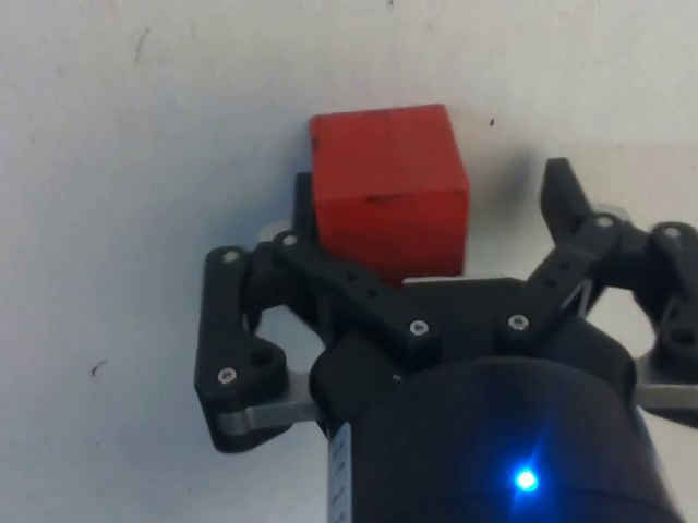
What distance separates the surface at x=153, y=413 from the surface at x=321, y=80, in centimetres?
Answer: My estimate is 21.3 centimetres.
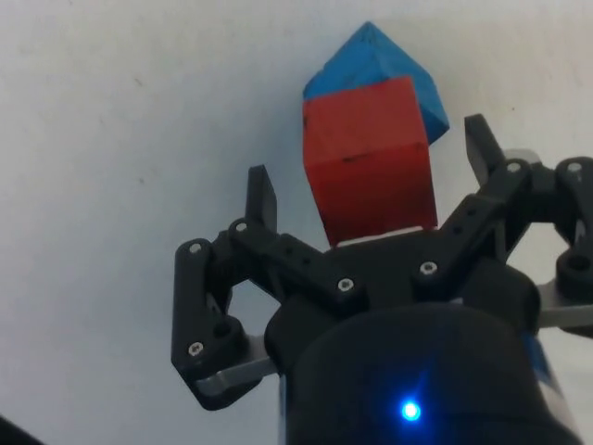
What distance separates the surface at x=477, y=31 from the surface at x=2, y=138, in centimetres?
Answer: My estimate is 26.9 centimetres.
